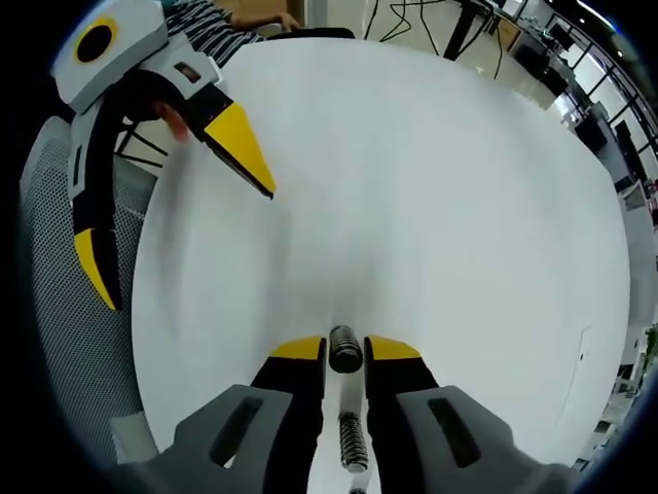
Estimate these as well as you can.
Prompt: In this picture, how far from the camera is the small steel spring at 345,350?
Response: Maybe 0.096 m.

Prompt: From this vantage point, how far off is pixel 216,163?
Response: That's 0.173 m.

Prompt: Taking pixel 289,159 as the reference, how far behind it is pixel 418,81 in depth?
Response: My estimate is 0.040 m.

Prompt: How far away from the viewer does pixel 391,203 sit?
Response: It's about 0.168 m away.

